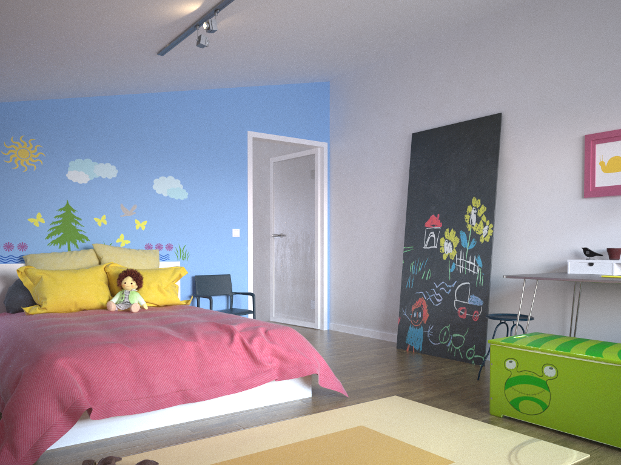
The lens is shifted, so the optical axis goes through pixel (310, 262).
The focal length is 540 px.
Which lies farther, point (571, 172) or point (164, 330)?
point (571, 172)

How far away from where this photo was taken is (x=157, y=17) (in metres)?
2.93

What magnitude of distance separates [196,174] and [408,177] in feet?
6.65

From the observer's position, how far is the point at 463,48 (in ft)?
15.1

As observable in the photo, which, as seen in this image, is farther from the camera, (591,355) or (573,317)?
(573,317)

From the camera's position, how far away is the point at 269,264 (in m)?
7.18

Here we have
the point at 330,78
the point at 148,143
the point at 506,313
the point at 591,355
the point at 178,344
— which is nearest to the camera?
the point at 591,355

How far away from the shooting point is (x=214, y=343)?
2985mm

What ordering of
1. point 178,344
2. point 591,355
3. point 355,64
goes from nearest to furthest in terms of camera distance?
point 591,355, point 178,344, point 355,64

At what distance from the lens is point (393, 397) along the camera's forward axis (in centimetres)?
331

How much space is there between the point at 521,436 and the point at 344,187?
12.3 feet

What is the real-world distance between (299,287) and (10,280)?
3134 mm

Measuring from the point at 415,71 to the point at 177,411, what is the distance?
380cm

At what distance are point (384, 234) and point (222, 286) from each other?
170 cm

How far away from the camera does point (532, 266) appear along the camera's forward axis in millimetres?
4120

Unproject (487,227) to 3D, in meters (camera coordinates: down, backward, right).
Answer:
(-0.28, -4.29, 1.42)

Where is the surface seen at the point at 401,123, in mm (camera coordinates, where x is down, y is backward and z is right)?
(-1346, -5197, 883)

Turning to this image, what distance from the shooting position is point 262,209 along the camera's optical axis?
24.0 feet

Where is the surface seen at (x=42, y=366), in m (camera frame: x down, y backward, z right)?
(0.49, -2.49, -1.24)

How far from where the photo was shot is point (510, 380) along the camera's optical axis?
2.87 m

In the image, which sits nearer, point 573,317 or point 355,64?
point 573,317

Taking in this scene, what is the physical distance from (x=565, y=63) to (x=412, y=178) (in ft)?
5.15

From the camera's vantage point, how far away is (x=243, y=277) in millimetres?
5478
